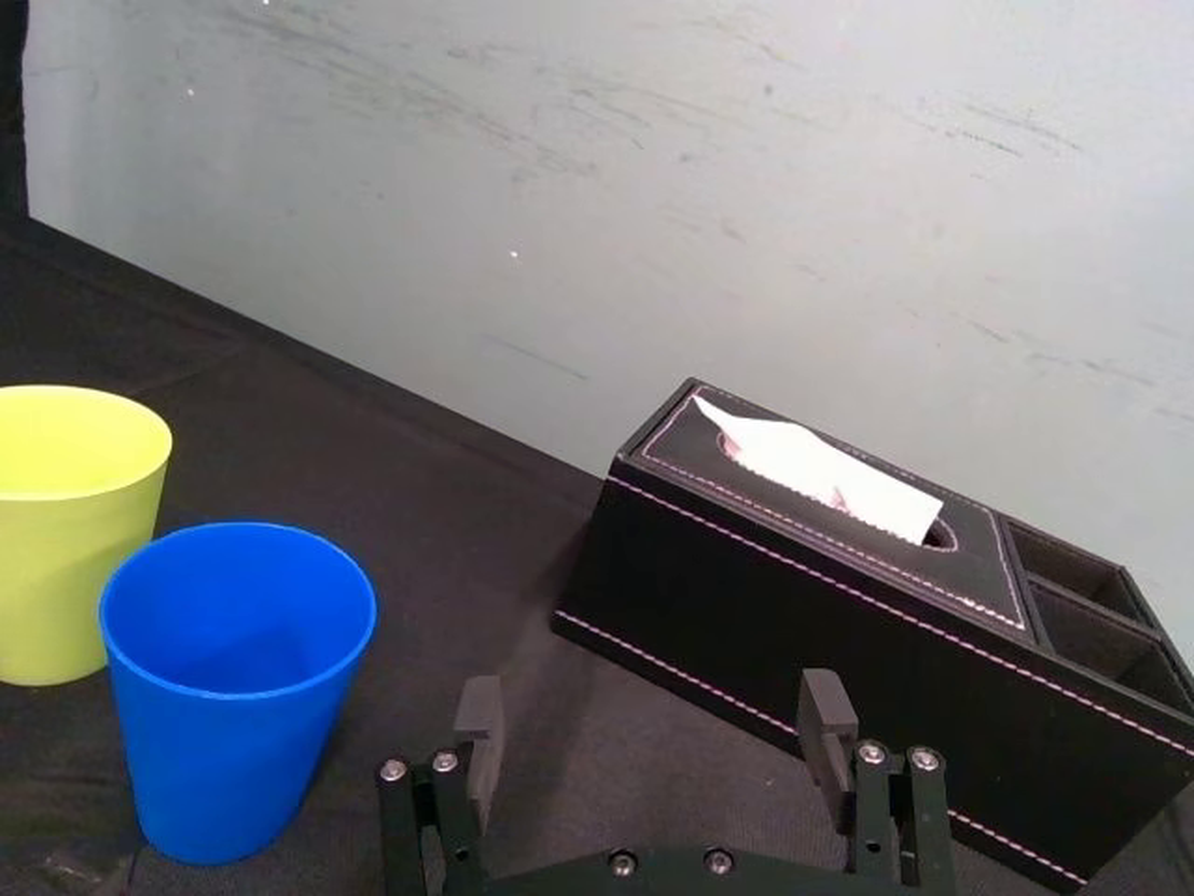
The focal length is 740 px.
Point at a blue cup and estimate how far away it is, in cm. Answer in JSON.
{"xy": [234, 624], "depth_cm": 22.0}
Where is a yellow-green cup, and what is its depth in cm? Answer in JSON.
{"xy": [84, 452], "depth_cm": 24.7}
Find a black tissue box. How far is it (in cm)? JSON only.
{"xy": [997, 644], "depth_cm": 26.4}
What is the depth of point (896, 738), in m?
0.292
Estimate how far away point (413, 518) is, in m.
0.376
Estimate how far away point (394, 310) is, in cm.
77.8
